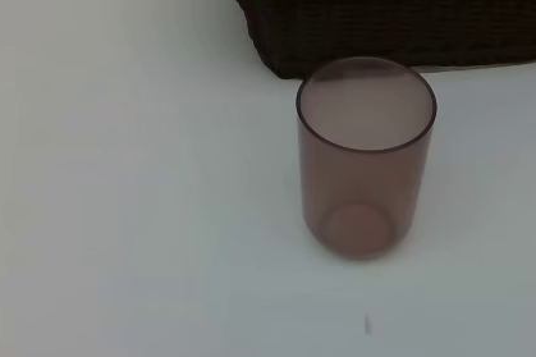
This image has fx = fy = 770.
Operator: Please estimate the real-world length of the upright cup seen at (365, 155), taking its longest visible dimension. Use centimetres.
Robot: 10.9
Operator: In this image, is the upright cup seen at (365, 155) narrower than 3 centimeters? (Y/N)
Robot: N
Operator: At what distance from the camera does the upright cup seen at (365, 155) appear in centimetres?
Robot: 35.2
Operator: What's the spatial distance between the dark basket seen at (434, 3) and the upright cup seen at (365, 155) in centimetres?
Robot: 17.2
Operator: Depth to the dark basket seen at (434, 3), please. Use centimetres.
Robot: 47.8
